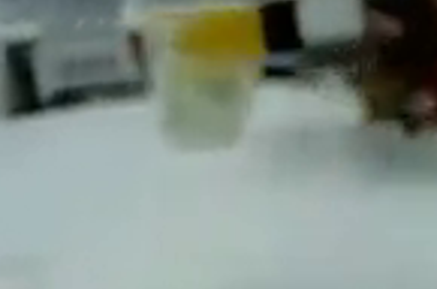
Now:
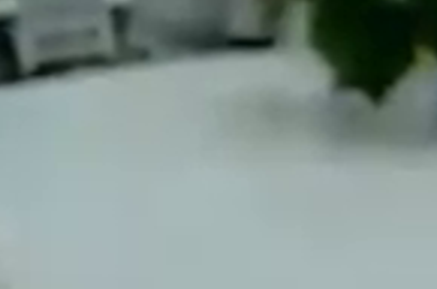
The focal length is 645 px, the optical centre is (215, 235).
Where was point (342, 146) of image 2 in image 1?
[376, 180]
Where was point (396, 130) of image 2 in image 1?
[430, 163]
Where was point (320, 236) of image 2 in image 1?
[362, 276]
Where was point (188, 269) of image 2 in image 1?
out of view
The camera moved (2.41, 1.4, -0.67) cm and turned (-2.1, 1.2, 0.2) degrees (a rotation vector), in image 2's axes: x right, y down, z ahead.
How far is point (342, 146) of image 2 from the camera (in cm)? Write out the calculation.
Match in image 1: (376, 180)
Lens distortion: small
Corrected for the turn = (376, 180) rotated by (2.1, -1.2, -0.2) degrees = (362, 156)
Parallax in x = 362 − 342 = 20 px
Pixels from centre = 362 − 215 = 147 px
Depth = (focal length × move right − pixels from centre × move ahead) ÷ parallax = (645 × 2.41 − 147 × (-0.67)) ÷ 20 = (1554.45 − (-98.49)) ÷ 20 = 1652.94 ÷ 20 = 82.6 cm
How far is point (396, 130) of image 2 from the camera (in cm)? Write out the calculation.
Match in image 1: (430, 163)
Lens distortion: too large to triangulate
Depth by eye ≈ 88.0 cm
